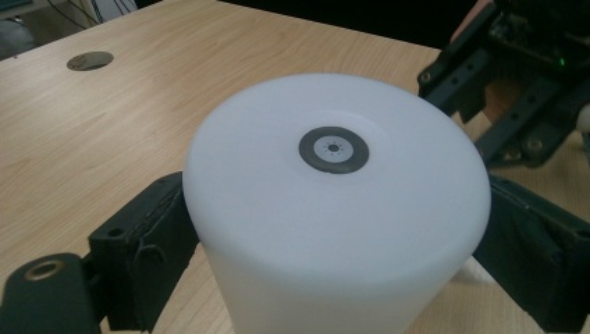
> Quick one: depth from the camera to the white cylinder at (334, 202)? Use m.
0.061 m
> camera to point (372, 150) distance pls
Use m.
0.071 m
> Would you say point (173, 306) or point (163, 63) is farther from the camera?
point (163, 63)
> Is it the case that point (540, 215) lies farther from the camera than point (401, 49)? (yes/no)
no
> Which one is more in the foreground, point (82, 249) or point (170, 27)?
point (82, 249)
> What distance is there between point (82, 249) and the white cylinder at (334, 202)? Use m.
0.196 m
